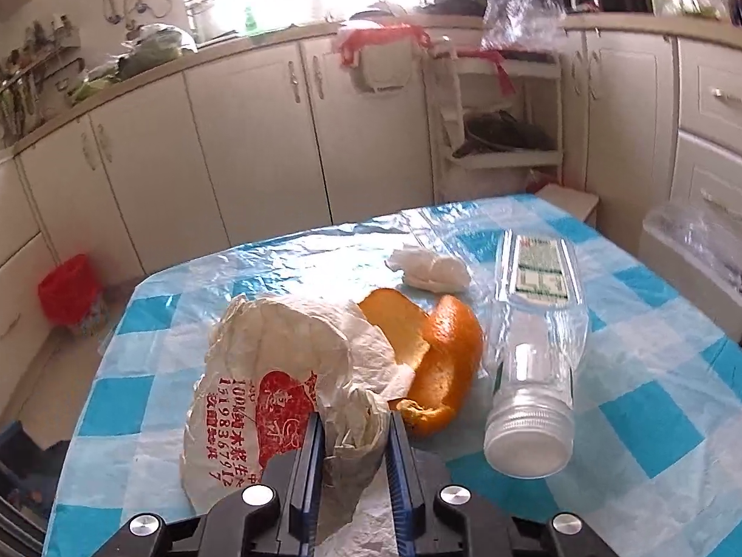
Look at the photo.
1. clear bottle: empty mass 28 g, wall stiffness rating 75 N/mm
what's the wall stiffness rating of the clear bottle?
75 N/mm
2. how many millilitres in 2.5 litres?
2500 ml
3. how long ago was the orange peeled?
can't tell from a photo
4. What's the straight distance from the checked desk at (657, 421) over to the orange peel at (444, 354)?
13.5 centimeters
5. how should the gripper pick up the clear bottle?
gently around the body, don't crush it
6. what length is the white tissue wad at (429, 269)
6.7 centimeters
7. Please identify which of the white tissue wad at (429, 269) and the orange peel at (444, 354) is nearest the camera.
the orange peel
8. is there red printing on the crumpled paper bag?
Yes, the bag has red printing on it.
